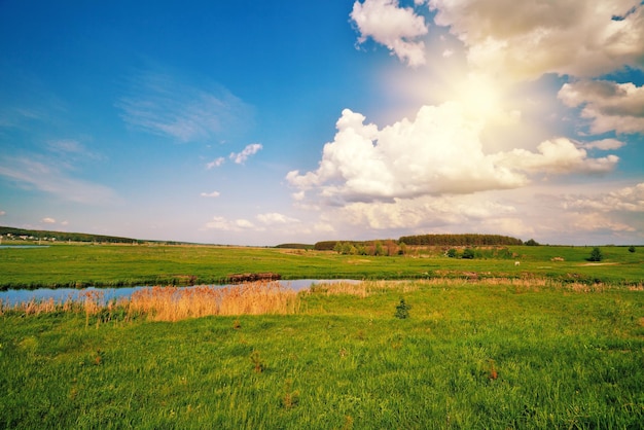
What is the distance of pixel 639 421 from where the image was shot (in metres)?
4.39

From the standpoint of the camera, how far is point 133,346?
11.5 meters

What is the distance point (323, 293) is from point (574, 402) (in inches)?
1049

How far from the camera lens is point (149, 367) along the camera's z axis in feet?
29.6

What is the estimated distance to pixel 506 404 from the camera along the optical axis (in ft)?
19.0

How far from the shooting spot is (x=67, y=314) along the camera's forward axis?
1794cm

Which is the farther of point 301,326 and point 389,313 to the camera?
point 389,313

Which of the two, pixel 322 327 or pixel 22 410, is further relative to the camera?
pixel 322 327

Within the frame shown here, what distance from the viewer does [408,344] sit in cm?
1063

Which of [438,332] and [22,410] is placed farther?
[438,332]

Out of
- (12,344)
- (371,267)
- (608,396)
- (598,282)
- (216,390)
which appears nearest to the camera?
(608,396)

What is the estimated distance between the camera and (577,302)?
2412cm

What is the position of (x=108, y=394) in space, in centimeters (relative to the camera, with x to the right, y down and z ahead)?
(-497, 418, 716)

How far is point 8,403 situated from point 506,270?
270 ft

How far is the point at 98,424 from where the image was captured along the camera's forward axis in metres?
5.82

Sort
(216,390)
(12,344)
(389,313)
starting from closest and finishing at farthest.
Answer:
(216,390) < (12,344) < (389,313)

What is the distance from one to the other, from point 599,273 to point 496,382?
70.7m

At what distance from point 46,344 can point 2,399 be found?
6.17 metres

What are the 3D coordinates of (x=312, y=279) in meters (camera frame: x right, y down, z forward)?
(-1.82, 11.95, 57.09)

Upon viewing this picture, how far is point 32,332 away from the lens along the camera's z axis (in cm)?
1416

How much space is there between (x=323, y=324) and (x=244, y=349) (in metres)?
5.78

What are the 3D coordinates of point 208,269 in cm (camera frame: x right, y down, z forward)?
(-2228, 1059, 6022)

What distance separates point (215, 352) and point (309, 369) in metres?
3.82
